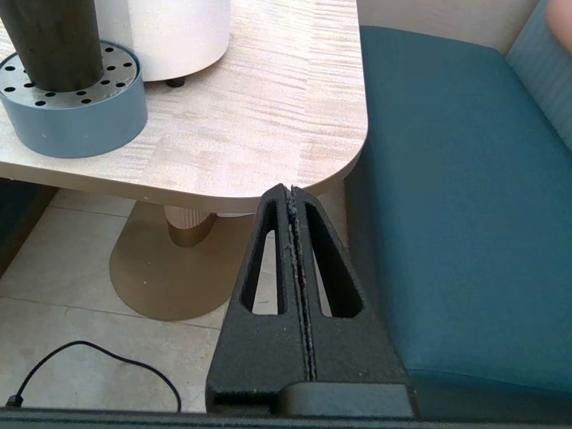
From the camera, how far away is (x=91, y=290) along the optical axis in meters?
1.010

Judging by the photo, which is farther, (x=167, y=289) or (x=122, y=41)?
(x=167, y=289)

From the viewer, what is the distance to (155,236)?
1.155 m

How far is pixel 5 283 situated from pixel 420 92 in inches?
49.41

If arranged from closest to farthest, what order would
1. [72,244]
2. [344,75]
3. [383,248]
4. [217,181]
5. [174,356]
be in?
1. [217,181]
2. [344,75]
3. [383,248]
4. [174,356]
5. [72,244]

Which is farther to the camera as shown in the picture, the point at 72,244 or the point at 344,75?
the point at 72,244

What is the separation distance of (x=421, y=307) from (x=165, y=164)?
0.483 m

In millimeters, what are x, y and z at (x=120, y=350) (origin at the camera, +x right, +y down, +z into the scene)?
(-419, 341, 925)

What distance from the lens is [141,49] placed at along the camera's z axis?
0.363 m

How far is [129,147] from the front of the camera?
0.338 metres

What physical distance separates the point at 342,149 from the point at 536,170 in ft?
2.449

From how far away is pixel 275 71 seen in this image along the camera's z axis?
0.459m

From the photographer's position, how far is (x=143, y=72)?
0.379 meters

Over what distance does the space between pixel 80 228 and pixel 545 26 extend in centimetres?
153.7

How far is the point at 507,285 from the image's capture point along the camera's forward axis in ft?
2.255

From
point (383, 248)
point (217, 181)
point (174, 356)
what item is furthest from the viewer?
point (174, 356)

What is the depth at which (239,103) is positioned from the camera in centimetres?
40.4

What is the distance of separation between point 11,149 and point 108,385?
0.748 m

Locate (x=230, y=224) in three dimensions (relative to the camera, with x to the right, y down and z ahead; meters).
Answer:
(-0.183, 0.034, 1.237)

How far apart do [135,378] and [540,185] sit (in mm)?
1025

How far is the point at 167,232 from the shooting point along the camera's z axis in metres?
1.173

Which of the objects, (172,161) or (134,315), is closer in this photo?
(172,161)

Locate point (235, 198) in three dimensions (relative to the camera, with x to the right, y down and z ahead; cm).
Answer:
(-4.3, -1.4, 31.3)
